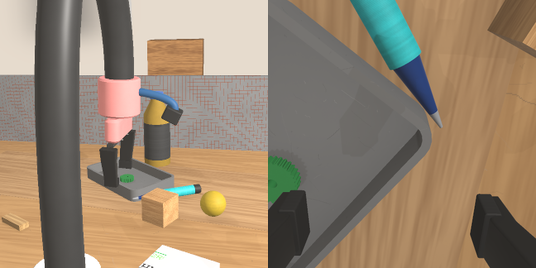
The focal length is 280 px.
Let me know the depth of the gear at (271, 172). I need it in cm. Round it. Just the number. 16
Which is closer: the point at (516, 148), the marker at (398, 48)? marker at (398, 48)
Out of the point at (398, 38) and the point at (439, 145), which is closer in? point at (398, 38)
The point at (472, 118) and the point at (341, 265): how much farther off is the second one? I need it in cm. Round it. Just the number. 5
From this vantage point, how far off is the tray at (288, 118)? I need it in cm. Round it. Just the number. 16
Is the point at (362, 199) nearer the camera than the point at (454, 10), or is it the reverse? point at (454, 10)
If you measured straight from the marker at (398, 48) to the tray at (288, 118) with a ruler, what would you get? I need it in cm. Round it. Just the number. 7
